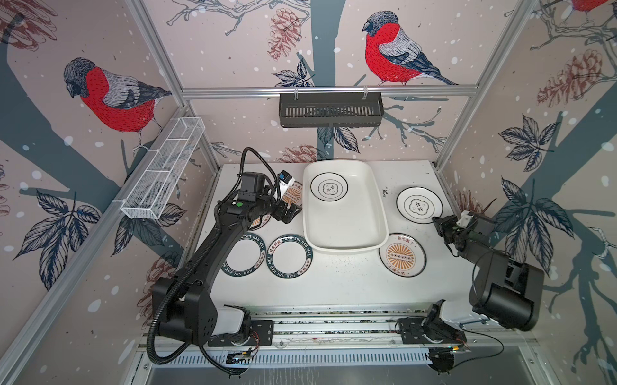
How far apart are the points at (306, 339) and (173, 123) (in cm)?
90.1
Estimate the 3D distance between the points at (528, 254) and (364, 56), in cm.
86.9
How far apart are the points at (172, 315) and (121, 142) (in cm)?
54.9
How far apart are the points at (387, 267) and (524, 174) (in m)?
0.531
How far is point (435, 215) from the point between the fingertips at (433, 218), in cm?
1.9
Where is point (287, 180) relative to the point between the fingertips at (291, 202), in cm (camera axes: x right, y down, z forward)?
-0.2, -7.6, -11.5
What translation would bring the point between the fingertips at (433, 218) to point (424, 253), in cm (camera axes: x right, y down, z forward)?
-4.5, 13.4, -2.1
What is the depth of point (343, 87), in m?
0.957
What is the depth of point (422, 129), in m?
1.112
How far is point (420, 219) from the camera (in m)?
0.931
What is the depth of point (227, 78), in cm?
92.6
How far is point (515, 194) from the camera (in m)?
0.772
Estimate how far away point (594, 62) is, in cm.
54.3
